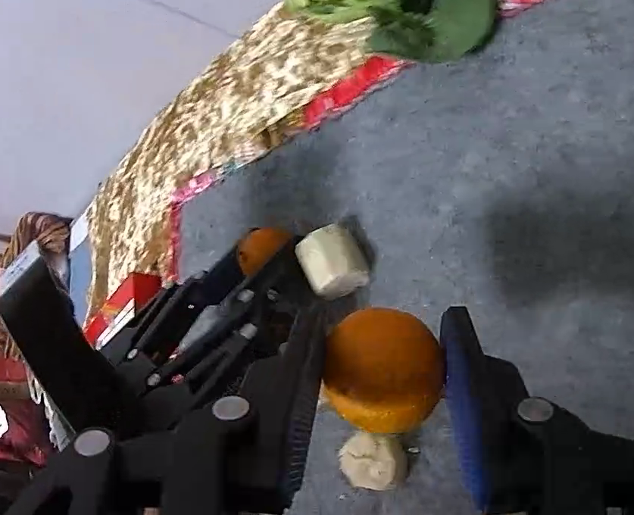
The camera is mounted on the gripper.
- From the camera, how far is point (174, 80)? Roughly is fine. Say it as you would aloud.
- seventeen inches
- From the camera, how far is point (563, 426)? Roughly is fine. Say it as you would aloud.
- three inches
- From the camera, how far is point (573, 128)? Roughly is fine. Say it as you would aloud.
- five inches
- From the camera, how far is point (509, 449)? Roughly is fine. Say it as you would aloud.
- three inches
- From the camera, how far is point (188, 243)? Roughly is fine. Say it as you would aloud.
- fourteen inches
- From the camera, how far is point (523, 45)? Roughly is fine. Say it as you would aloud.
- six inches
